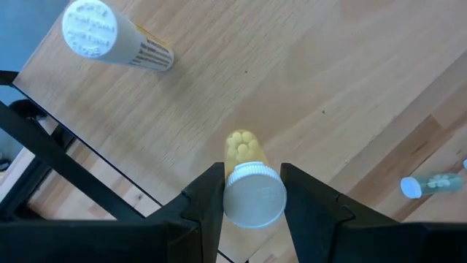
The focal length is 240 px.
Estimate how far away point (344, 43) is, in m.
0.140
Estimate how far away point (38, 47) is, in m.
0.143
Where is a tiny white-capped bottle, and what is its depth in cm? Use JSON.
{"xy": [103, 36], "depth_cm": 7.4}
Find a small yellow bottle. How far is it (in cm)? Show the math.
Position in the image: (255, 193)
Endpoints: (225, 178), (281, 179)
Size in the image = √((281 - 225)² + (179 - 178)²) = 56 px
Real size ≈ 2.1 cm
Distance from the camera = focal length × real size / size in the image = 240 × 2.1 / 56 = 9.0 cm
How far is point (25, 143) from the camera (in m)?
0.121
